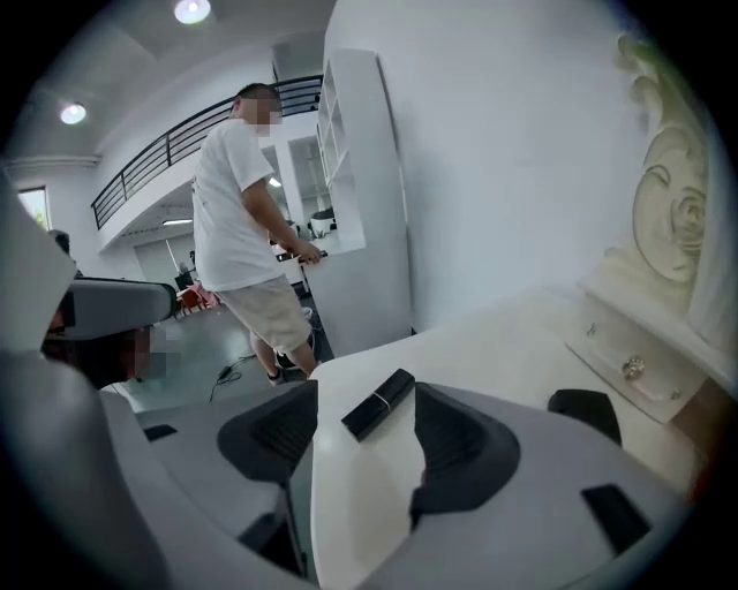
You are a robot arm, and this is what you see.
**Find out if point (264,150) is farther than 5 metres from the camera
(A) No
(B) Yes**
A

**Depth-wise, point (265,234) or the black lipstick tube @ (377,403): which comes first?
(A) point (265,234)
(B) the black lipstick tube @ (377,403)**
B

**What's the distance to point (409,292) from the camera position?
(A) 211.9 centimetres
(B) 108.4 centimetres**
B

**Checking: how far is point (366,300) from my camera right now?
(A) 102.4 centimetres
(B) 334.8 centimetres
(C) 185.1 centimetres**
A

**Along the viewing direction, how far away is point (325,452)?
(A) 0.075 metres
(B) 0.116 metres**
B

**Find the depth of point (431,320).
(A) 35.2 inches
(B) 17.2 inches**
A

